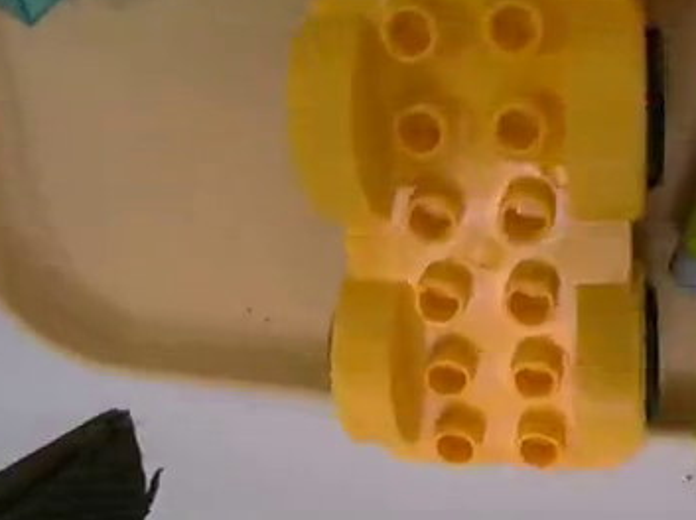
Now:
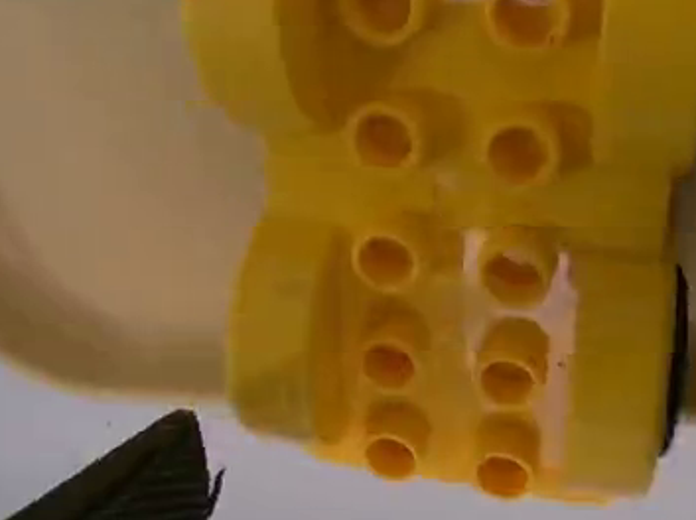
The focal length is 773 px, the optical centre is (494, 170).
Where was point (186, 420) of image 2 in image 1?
on the gripper
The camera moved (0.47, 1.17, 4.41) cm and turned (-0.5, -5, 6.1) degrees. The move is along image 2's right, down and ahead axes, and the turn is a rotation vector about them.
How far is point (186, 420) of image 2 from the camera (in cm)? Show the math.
Match in image 1: it moves with the camera, so can't triangulate
Depth by eye ≈ 9.0 cm
